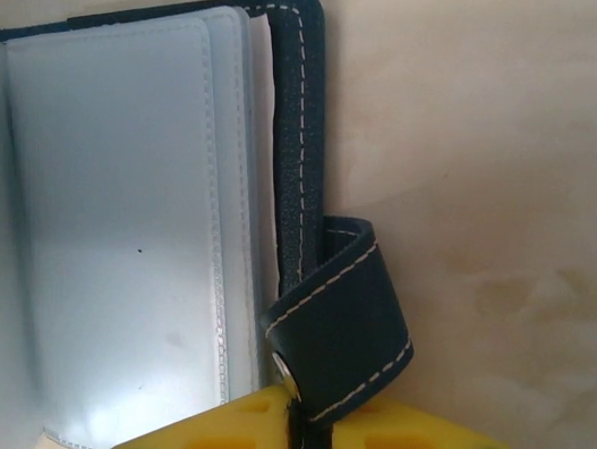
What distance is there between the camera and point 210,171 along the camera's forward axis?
0.280 ft

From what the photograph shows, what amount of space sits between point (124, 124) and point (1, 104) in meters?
0.033

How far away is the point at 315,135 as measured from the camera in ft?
0.267

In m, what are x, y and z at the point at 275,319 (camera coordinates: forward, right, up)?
(0.074, -0.004, -0.016)

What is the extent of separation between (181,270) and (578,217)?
0.073 m

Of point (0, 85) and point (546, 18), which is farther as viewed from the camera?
point (0, 85)

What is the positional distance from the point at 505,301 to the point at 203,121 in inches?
2.51

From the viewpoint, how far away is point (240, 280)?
0.087 meters

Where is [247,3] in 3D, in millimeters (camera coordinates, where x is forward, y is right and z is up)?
(83, -9, 41)

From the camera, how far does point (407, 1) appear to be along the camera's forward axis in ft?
0.253

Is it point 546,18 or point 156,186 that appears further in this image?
point 156,186

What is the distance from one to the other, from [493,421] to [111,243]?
0.085 metres

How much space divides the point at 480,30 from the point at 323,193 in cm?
3.8

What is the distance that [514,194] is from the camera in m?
0.074

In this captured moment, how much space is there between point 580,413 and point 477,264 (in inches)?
1.21

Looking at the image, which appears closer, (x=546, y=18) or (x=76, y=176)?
(x=546, y=18)

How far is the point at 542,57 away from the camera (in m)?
0.071

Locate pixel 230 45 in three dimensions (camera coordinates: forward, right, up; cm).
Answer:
(8.0, -1.2, 3.2)

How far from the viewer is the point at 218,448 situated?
0.069 metres

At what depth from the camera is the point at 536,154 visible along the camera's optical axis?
0.238ft

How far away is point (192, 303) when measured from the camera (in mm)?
92
